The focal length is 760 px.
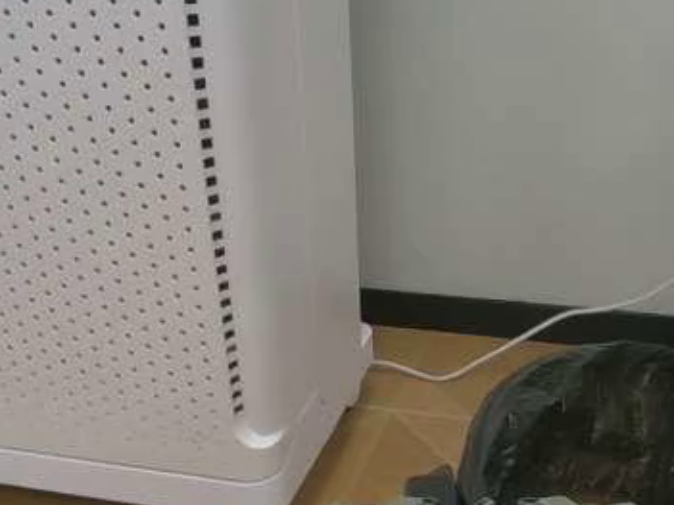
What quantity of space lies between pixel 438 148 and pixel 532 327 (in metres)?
0.29

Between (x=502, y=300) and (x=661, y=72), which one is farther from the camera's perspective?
(x=502, y=300)

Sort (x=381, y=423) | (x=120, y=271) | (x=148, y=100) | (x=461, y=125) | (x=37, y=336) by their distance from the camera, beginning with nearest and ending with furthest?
(x=148, y=100) < (x=120, y=271) < (x=37, y=336) < (x=381, y=423) < (x=461, y=125)

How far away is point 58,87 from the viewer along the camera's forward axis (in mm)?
578

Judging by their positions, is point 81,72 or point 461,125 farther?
point 461,125

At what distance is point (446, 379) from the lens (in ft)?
3.28

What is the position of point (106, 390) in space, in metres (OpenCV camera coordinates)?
(-0.194, 0.119, 0.662)

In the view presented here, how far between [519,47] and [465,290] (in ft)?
1.16

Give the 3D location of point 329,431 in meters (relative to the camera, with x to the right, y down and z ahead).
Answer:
(-0.007, 0.188, 0.788)

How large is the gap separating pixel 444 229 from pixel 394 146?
137mm

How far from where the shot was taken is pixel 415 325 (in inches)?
45.16

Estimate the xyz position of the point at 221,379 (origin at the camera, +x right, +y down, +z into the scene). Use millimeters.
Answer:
(-92, 104, 623)

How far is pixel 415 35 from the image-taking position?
1.01 metres

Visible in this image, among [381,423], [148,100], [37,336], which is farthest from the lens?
[381,423]

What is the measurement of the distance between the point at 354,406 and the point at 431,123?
397 mm

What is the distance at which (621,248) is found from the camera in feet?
3.30

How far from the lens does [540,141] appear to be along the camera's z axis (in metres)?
1.00

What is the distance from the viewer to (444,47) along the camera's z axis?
1003 millimetres

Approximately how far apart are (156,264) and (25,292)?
0.13m

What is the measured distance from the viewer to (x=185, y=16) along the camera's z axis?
531 millimetres

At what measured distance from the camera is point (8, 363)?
68.6cm

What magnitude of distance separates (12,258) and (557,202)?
2.230 feet

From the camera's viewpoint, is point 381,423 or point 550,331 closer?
point 381,423
